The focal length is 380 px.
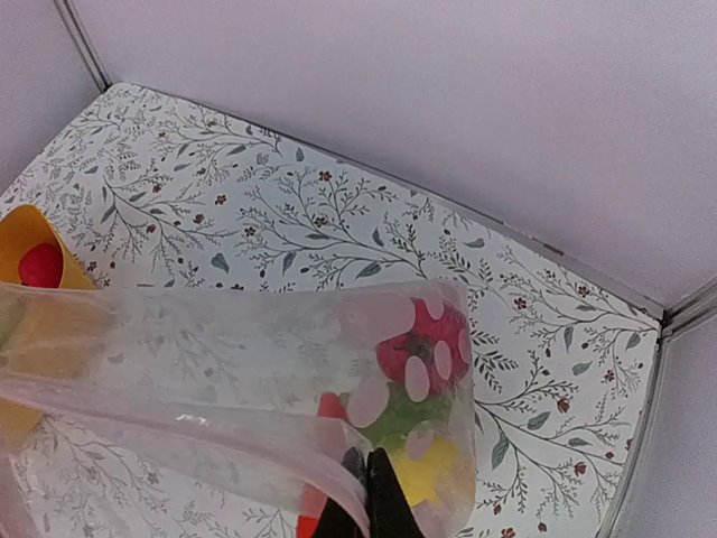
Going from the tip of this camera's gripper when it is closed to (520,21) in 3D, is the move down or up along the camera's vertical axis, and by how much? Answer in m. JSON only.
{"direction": "up", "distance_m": 0.265}

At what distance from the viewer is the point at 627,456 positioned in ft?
1.056

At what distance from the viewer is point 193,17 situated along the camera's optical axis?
1.432 ft

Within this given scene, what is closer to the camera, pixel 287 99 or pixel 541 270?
pixel 541 270

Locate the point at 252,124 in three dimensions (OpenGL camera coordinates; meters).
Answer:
(-0.171, 0.225, -0.563)

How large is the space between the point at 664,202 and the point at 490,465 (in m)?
0.331

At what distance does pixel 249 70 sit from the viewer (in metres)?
0.486

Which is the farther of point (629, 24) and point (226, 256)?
point (226, 256)

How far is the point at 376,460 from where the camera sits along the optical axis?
0.273 ft

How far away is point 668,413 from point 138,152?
86.2 centimetres

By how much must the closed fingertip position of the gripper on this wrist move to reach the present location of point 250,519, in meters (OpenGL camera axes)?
(-0.109, -0.197, -0.216)

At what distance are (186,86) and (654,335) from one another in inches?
32.55

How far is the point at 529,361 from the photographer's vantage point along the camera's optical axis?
38.1 cm

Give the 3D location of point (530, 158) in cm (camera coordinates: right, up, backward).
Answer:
(18.7, 11.9, -38.1)

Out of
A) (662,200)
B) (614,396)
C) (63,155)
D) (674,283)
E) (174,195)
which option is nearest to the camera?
(662,200)

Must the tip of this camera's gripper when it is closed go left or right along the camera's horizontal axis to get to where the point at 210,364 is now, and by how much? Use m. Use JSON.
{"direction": "left", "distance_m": 0.180}

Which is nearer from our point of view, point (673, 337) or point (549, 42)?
point (549, 42)

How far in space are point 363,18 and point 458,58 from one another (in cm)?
10.9

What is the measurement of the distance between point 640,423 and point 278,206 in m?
0.528

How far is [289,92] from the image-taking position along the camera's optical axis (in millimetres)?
488

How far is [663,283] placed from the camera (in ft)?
1.280

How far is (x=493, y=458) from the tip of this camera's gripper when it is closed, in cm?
30.9

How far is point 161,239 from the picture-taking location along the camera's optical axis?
1.525 feet

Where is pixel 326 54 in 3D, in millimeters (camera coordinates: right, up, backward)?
(-40, 252, -405)

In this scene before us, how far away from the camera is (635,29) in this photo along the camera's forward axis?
0.209m

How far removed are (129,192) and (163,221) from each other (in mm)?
102

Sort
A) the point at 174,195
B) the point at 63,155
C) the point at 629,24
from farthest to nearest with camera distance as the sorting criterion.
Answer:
the point at 63,155, the point at 174,195, the point at 629,24
